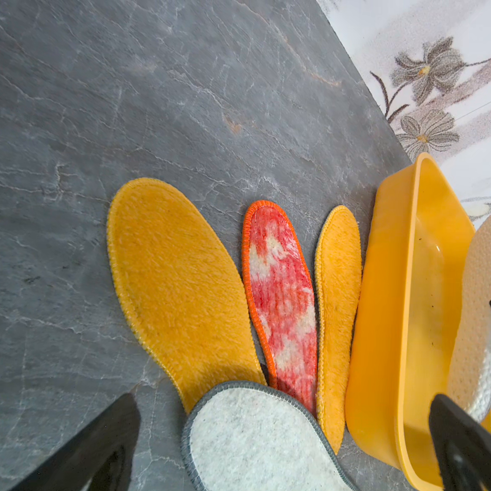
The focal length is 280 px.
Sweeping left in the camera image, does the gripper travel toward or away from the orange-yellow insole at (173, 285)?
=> toward
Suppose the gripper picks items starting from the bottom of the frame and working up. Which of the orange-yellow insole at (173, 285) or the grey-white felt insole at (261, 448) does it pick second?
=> the orange-yellow insole
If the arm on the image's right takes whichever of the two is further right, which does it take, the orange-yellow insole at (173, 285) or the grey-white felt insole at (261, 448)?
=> the grey-white felt insole
